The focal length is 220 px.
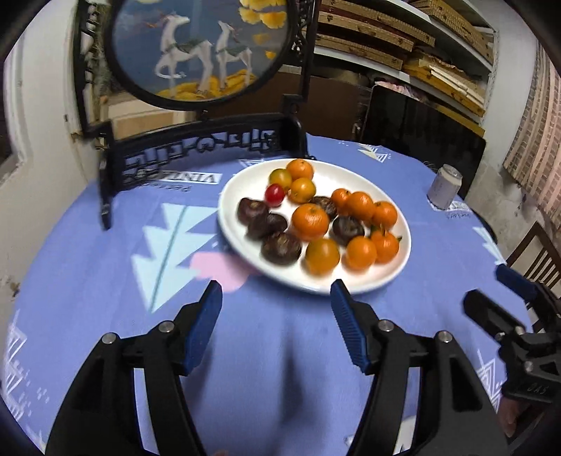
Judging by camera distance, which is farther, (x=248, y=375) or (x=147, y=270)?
(x=147, y=270)

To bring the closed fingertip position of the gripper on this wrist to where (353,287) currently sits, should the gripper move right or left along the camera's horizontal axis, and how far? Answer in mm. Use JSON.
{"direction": "right", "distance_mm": 70}

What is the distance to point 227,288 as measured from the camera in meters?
0.210

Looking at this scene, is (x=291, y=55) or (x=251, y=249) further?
(x=291, y=55)

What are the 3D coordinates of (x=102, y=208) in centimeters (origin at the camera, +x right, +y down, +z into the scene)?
(-25.3, -3.0, 23.3)

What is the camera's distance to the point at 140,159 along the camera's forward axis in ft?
0.932

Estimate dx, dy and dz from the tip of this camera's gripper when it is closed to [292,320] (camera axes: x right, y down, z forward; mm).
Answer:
(14, 52, 63)

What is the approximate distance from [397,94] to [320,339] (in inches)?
44.14

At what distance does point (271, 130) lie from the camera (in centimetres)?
39.0

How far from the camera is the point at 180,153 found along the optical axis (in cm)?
32.0

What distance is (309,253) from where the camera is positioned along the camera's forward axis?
0.214 meters

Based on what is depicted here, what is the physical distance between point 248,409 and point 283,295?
0.391ft

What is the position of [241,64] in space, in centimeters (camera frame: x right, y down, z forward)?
(-5.8, -26.2, 26.7)

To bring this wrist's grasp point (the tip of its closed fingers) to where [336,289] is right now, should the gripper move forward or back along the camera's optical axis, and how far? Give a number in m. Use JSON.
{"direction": "back", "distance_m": 0.021}

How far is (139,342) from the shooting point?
0.219 feet

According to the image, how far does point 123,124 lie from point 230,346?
1300 millimetres

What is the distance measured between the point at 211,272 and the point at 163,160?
220 millimetres

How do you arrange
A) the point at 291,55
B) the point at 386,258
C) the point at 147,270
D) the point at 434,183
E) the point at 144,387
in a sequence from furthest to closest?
the point at 434,183, the point at 291,55, the point at 386,258, the point at 147,270, the point at 144,387

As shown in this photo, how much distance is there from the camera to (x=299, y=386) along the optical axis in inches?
5.77

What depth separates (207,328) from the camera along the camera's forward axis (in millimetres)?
90

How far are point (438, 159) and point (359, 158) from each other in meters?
0.948

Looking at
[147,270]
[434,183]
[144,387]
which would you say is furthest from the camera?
[434,183]

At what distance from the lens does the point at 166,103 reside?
9.82 inches

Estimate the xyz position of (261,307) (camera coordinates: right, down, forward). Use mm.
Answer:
(-16, 76, 200)

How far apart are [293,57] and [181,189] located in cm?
31.2

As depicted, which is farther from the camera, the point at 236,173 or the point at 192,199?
the point at 236,173

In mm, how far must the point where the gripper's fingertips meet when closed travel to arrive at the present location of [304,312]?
88
